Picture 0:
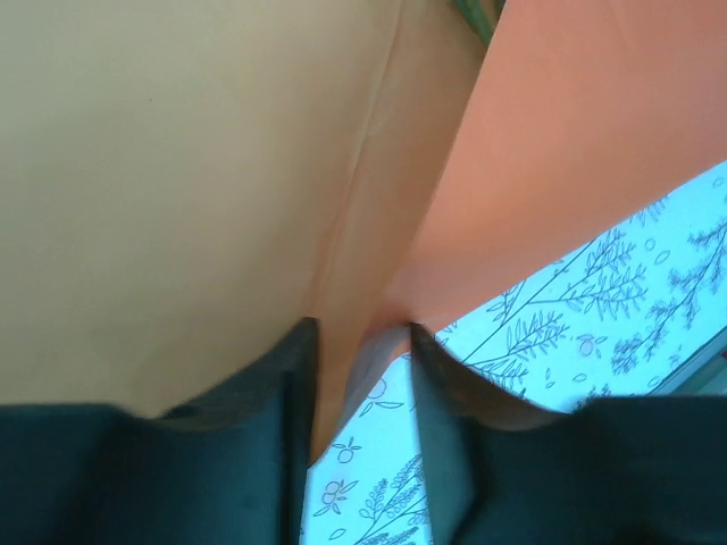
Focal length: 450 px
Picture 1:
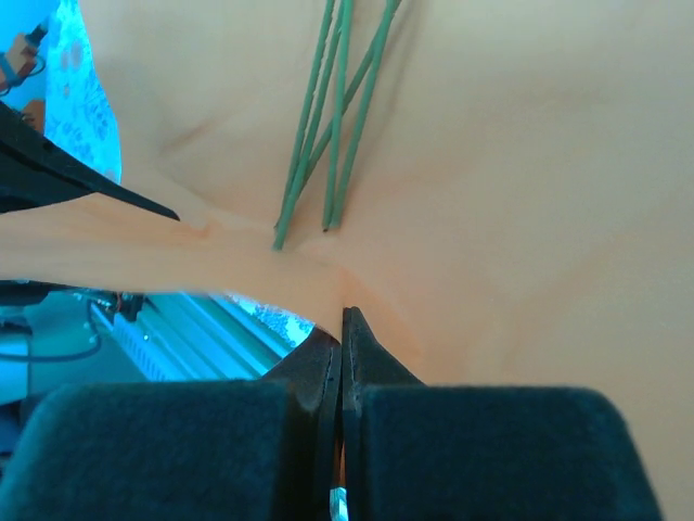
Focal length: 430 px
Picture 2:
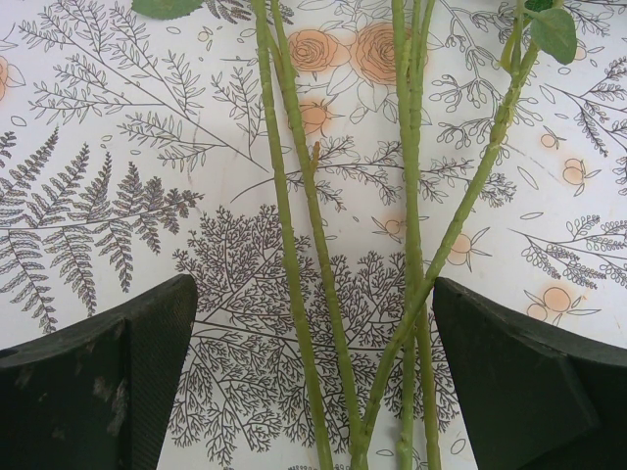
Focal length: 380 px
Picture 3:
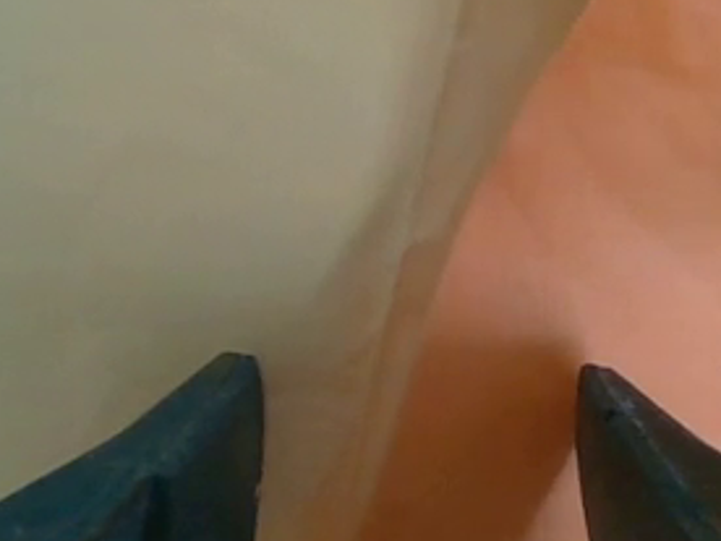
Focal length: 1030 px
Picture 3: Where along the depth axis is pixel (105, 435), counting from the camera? 5.9 in.
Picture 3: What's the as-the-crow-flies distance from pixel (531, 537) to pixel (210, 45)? 3.6 in.
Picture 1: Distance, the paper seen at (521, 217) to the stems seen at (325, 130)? 5.3 in.
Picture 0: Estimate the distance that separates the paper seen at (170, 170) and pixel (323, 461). 4.5 in.
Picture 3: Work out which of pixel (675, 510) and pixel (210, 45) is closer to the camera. Pixel (675, 510).
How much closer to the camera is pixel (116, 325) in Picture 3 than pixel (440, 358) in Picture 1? 3.6 in.
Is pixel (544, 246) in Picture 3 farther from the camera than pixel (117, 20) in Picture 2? No.
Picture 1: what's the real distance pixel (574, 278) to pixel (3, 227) 11.8 in.
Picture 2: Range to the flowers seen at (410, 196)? 6.9 in.
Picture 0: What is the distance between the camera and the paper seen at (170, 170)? 5.5 in.
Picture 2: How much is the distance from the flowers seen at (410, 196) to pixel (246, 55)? 4.4 in.
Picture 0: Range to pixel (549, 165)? 7.2 in.
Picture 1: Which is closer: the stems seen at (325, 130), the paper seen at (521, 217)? The paper.
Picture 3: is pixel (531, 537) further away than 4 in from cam Yes.
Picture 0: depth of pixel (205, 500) 2.1 in.
